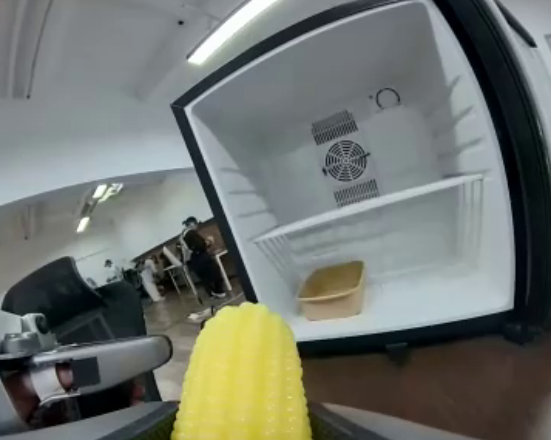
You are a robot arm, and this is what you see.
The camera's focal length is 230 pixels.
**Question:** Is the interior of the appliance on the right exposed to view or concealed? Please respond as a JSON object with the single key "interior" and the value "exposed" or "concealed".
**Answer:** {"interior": "exposed"}

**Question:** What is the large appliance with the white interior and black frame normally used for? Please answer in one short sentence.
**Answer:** It is normally used for keeping food and drinks cold.

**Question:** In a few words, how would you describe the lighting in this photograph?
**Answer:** Bright indoor artificial lighting

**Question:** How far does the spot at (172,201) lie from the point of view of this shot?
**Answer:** I'd say 4659 mm.

